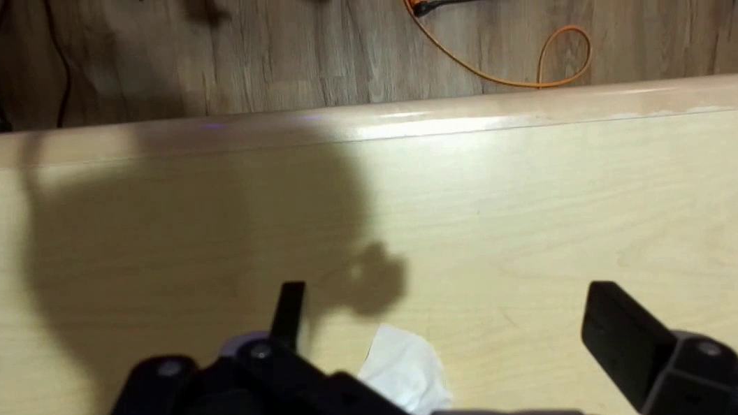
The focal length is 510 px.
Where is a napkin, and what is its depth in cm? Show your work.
Pixel: (407, 370)
Opposite edges: (370, 345), (451, 399)
Apparent size = √((451 − 370)² + (399 − 345)²) = 97 px
Actual size ≈ 8.4 cm
Distance from the camera = focal length × actual size ÷ apparent size = 510 × 8.4 ÷ 97 = 44.2 cm
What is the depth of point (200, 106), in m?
1.157
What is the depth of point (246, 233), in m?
0.395
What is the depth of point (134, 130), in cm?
38.4
